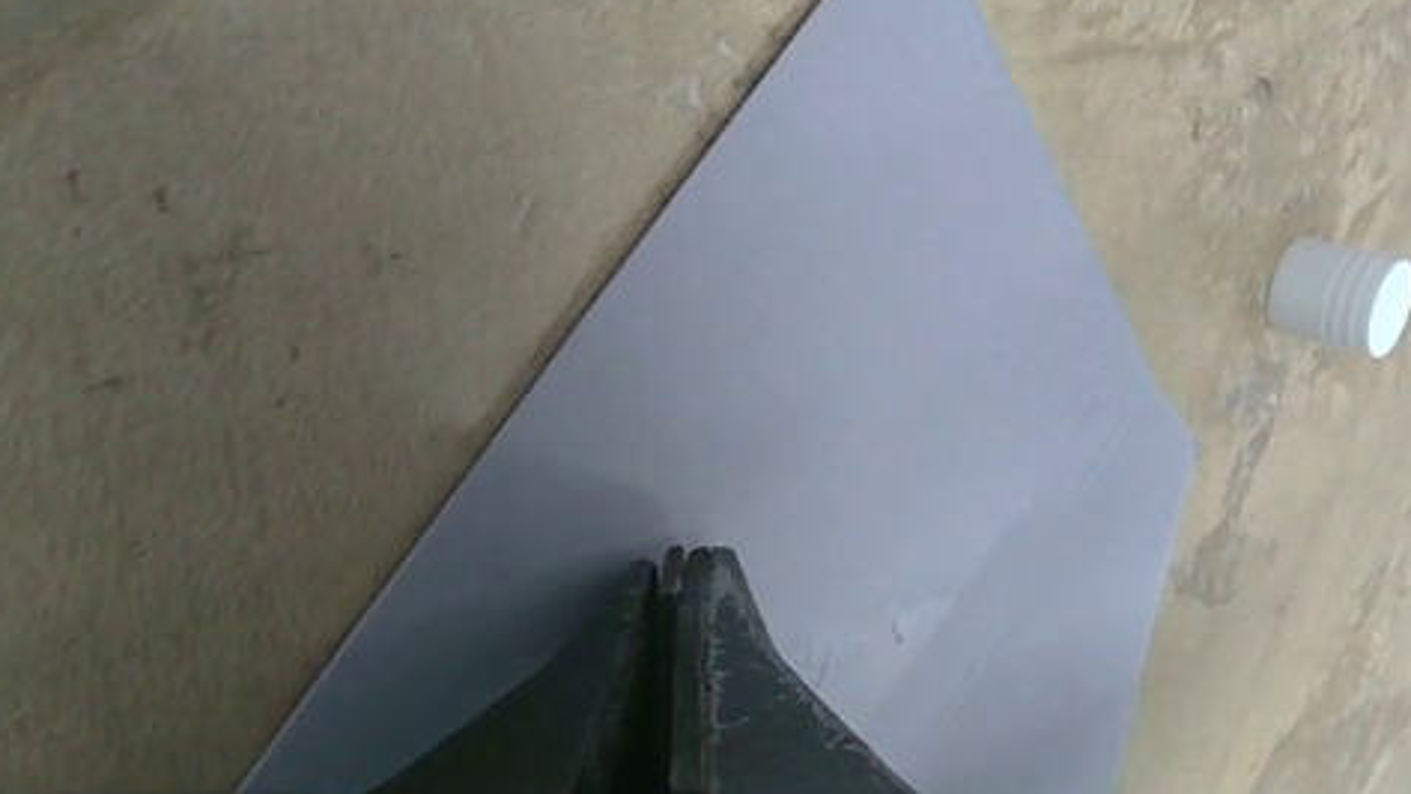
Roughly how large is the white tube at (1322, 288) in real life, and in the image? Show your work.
True size ≈ 2.6 cm
Edge pixels: (1273, 275), (1408, 313)
Apparent size = √((1408 - 1273)² + (313 - 275)²) = 140 px
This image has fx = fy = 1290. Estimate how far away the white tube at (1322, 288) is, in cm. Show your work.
Depth = focal length × true size / apparent size = 1290 × 2.6 / 140 = 24.0 cm
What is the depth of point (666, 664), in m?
0.119
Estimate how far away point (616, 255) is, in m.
0.137
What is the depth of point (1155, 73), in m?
0.201
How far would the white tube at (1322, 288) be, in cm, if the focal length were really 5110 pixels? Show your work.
Depth = focal length × true size / apparent size = 5110 × 2.6 / 140 = 94.9 cm
